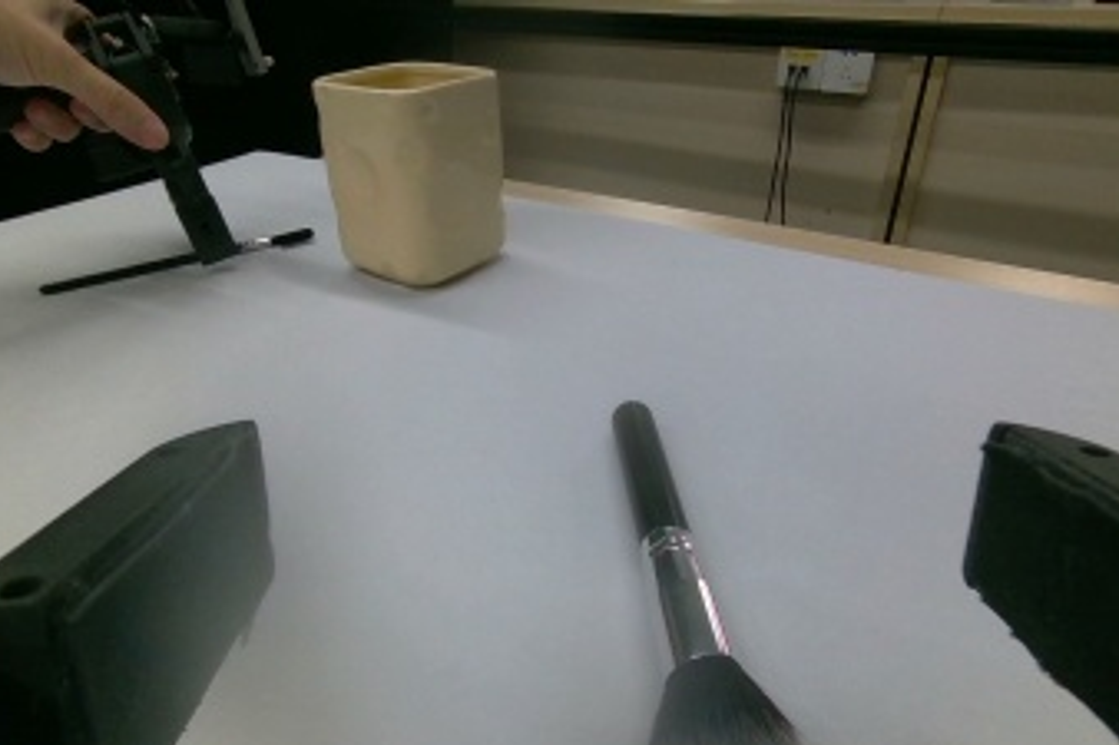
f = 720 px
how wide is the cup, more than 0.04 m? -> Yes
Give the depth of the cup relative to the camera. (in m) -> Around 0.357 m
